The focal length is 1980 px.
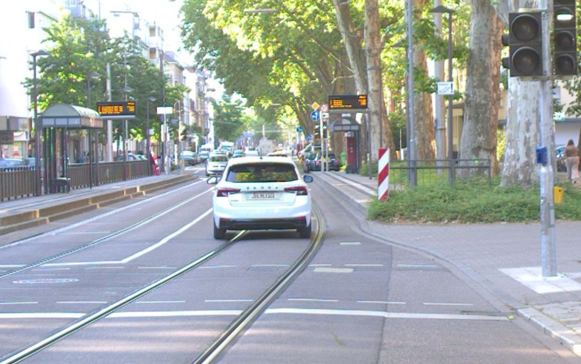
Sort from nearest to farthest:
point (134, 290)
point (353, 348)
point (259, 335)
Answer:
1. point (353, 348)
2. point (259, 335)
3. point (134, 290)

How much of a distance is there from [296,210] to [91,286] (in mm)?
11202

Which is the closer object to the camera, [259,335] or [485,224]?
[259,335]

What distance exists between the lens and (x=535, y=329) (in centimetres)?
1755

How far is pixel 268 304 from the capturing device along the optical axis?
19629 millimetres

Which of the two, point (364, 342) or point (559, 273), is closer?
point (364, 342)

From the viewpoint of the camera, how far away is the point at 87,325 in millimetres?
17729

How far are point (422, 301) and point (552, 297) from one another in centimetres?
147

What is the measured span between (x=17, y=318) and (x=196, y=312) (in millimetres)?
1673

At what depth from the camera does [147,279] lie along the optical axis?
23530mm

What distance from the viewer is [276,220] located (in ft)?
110

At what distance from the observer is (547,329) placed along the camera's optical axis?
1742 cm

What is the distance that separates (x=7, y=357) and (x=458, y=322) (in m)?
4.76

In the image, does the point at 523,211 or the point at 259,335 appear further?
the point at 523,211

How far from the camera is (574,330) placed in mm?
16957

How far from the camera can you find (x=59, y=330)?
16902mm

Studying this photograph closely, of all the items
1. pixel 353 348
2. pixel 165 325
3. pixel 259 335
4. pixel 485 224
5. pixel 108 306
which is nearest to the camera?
pixel 353 348

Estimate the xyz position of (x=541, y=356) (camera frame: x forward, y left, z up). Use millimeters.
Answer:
(15113, -1922, -1324)

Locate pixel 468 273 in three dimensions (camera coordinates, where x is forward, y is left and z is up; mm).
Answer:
(24679, -2222, -1131)

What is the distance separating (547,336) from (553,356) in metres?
1.77

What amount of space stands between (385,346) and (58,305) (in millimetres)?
5190

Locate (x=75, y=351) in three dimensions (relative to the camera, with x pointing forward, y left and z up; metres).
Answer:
(15.38, 1.67, -1.30)

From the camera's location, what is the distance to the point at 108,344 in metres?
16.0
